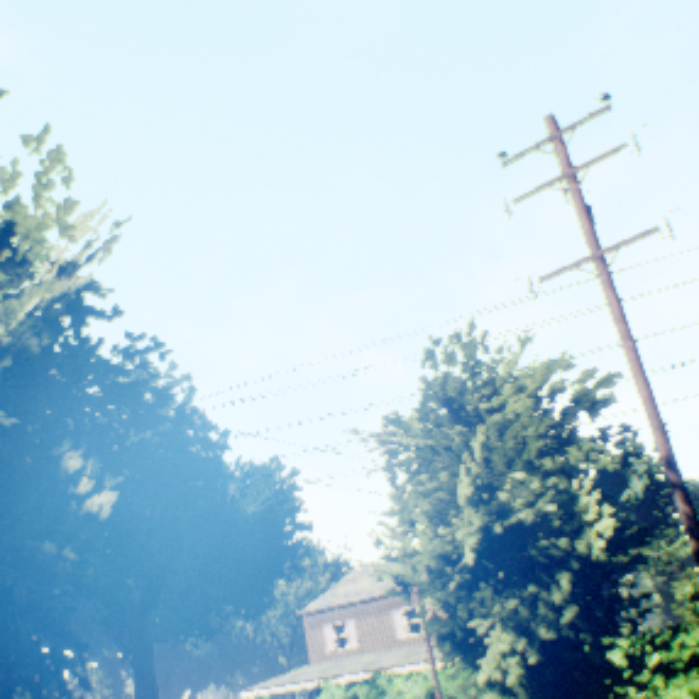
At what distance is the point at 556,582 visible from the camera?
9315 millimetres

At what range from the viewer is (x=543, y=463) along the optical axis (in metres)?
9.95

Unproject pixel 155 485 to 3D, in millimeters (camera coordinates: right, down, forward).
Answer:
(-1144, 797, 4367)

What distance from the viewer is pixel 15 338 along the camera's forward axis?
3560mm

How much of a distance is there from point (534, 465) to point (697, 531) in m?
3.45

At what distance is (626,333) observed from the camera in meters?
13.6

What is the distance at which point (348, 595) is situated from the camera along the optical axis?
1840 inches

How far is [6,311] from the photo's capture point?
138 inches

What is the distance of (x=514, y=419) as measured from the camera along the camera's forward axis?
1090 centimetres

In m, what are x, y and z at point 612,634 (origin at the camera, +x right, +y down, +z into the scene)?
(2.93, 3.31, 9.30)

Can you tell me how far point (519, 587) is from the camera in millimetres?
9447

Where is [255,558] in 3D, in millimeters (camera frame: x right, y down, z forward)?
(-8481, 18329, 66205)

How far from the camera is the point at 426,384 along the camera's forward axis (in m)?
11.3
